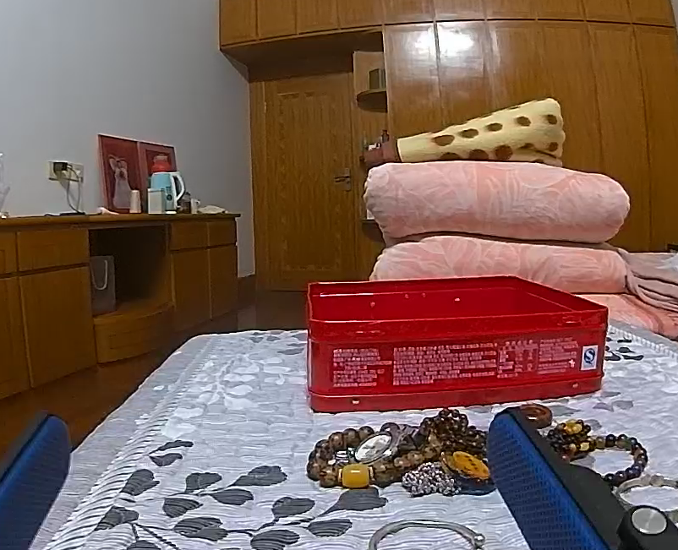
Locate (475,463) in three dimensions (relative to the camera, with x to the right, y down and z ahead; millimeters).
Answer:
(76, 102, 263)

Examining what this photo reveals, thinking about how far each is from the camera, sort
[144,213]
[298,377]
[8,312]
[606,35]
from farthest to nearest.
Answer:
[606,35] > [144,213] > [8,312] > [298,377]

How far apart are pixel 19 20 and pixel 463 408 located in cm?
247.2

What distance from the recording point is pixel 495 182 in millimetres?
1157

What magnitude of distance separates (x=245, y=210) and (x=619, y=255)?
3494 millimetres

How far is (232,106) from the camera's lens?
13.193 feet

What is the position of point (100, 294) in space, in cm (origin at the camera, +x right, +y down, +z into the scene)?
(-97.1, 8.3, 196.5)

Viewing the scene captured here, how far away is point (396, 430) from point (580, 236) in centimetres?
102.6

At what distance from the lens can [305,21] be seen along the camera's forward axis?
11.859 feet

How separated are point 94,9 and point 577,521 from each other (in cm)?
304.2

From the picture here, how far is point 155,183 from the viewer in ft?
8.151

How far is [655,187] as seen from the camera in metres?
3.155

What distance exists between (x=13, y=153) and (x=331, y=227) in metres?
2.663

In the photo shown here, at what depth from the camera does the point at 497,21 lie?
3.289 meters

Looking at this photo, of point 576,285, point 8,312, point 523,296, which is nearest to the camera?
point 523,296

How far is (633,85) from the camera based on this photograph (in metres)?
3.110

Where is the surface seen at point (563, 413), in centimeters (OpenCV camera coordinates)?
(16.6, 10.1, 34.7)

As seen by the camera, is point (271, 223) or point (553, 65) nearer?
point (553, 65)

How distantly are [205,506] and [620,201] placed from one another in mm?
1161

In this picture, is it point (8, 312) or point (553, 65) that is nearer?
point (8, 312)

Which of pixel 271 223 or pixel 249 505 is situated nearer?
pixel 249 505

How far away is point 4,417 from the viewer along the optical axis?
4.558ft

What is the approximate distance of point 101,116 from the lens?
2.502 metres
